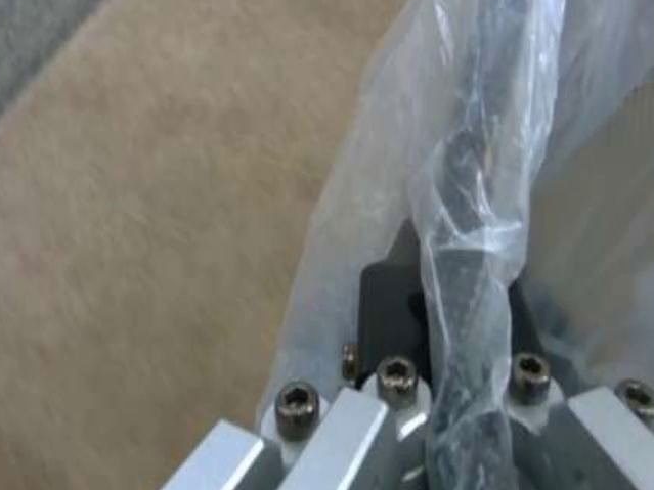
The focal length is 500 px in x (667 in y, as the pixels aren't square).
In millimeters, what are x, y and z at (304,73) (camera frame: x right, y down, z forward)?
(-21, -132, 522)

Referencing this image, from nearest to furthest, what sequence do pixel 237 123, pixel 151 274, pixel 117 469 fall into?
pixel 117 469, pixel 151 274, pixel 237 123

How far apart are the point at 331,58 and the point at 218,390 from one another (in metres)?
0.28

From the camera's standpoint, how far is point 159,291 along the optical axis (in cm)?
43.6

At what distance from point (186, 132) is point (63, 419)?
210 millimetres

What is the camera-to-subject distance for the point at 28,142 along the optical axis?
1.532ft

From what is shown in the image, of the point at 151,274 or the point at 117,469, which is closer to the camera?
the point at 117,469

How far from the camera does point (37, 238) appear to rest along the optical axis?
438mm

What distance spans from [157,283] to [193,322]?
0.134 ft

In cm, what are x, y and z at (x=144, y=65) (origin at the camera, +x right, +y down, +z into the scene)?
(-17.3, -13.0, 50.7)

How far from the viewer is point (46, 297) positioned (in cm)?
42.5

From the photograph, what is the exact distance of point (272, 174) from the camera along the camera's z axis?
483 millimetres

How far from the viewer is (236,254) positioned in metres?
0.45

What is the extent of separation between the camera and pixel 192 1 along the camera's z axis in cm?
53.2

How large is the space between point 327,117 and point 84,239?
236 mm

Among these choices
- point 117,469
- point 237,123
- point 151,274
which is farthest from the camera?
point 237,123

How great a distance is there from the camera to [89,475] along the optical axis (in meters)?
0.39

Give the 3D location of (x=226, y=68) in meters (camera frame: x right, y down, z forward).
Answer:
(-0.096, -0.130, 0.508)

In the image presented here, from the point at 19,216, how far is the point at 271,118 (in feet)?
0.72

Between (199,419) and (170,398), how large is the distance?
26mm

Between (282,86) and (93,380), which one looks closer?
(93,380)

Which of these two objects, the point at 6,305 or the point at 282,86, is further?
the point at 282,86

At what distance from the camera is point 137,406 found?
0.41 m
